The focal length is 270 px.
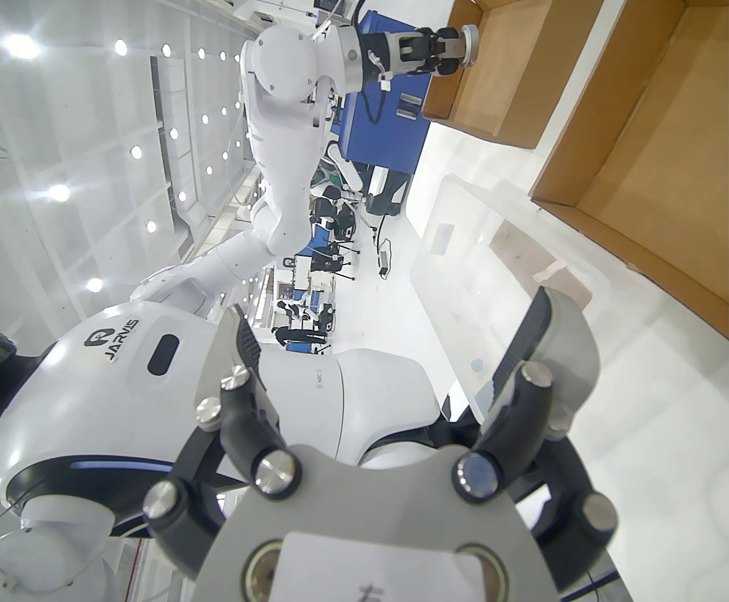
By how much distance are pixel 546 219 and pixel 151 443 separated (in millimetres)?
555

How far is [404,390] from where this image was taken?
505 mm

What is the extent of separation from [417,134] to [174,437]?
1466mm

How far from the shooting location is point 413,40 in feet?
1.099

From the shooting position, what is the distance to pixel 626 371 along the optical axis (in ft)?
0.824

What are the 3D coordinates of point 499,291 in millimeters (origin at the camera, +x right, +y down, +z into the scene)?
(187, 5, 419)

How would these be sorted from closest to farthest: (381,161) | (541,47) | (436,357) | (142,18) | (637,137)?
1. (637,137)
2. (541,47)
3. (381,161)
4. (436,357)
5. (142,18)

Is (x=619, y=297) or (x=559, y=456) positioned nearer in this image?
(x=559, y=456)

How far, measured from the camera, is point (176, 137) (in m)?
4.347

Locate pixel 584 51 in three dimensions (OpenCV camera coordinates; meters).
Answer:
(0.243, -0.282, 0.305)

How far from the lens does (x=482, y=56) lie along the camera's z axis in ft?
1.647

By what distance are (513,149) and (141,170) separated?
527.9 centimetres

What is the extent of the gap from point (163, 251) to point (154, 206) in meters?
0.796

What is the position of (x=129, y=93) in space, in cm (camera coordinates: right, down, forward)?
(-340.1, -263.6, 328.6)

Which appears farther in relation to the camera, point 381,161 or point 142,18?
point 142,18

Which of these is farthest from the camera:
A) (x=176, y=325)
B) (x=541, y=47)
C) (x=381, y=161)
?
(x=381, y=161)

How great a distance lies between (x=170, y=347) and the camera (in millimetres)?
365

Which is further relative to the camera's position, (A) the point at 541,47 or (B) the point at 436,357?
(B) the point at 436,357

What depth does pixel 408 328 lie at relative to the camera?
2315 mm

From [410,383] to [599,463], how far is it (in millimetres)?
305

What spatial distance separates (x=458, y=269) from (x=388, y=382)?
24.8 cm

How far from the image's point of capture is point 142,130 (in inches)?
142.31

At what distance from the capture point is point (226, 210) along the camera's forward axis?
5708mm
